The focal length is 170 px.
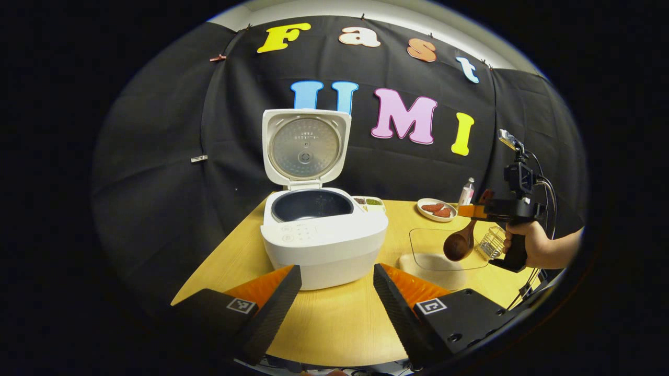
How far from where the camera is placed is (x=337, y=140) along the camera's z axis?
458 mm

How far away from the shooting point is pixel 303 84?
64.9 cm

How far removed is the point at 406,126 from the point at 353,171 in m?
0.393

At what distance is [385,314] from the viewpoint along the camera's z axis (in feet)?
0.809

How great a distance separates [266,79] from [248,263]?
92.3 centimetres

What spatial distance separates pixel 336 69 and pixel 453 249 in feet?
3.120

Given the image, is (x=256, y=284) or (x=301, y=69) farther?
(x=301, y=69)

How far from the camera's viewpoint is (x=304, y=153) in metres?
0.455

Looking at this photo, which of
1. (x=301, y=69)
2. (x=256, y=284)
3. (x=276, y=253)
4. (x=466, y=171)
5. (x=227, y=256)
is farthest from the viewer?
(x=466, y=171)

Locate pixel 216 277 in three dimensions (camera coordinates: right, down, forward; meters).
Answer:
(-0.305, 0.243, 0.288)

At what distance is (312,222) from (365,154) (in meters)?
0.626

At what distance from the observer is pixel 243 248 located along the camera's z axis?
1.371ft

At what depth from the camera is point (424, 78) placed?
0.619m

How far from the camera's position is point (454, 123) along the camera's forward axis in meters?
0.710

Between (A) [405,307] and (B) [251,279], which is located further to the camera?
(B) [251,279]

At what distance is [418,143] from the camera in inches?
30.68

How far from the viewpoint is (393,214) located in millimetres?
687

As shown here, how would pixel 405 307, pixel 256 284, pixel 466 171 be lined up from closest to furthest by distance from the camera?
pixel 405 307
pixel 256 284
pixel 466 171

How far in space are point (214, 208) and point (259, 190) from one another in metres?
0.311

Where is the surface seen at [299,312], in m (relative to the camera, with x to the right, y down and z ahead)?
(-0.074, 0.275, 0.250)

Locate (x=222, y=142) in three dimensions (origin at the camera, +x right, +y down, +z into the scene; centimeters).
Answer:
(-59.7, -29.8, 69.6)

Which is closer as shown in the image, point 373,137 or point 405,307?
point 405,307

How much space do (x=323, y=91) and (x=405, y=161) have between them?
1.919 ft
